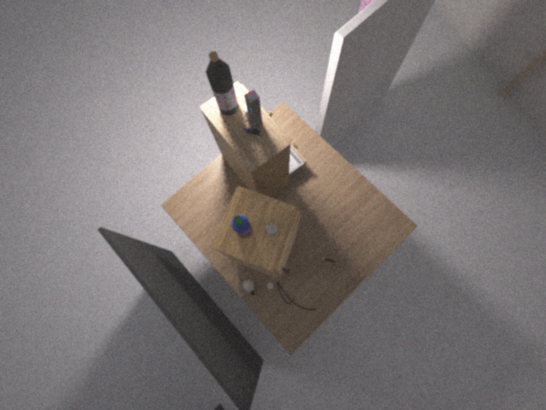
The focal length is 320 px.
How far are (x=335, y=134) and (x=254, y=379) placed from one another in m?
1.787

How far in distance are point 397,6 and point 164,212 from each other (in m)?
2.095

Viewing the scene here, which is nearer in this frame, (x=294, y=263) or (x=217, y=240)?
(x=217, y=240)

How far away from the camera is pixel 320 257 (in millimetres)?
1676

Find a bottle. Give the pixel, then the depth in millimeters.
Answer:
(222, 84), 1148 millimeters

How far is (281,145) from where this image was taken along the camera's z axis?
4.282ft

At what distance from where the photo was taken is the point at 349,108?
222.7cm

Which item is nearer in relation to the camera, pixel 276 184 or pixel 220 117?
pixel 220 117

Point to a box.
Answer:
[253, 108]

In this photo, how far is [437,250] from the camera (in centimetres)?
244.8

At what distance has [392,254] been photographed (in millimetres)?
2452

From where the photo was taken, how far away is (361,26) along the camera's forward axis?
1.387 m

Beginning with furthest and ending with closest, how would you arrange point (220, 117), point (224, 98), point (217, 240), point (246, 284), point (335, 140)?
point (335, 140) > point (246, 284) > point (220, 117) > point (224, 98) > point (217, 240)

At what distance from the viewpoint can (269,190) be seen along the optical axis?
1.653m

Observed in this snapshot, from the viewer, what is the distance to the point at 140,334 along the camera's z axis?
2.361 meters

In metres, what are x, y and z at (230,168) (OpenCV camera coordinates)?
(-0.242, -0.208, 1.821)

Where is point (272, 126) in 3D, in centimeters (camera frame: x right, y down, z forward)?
(-0.2, -32.7, 132.8)

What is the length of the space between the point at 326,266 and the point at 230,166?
2.510ft

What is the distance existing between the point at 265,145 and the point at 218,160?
0.600 m
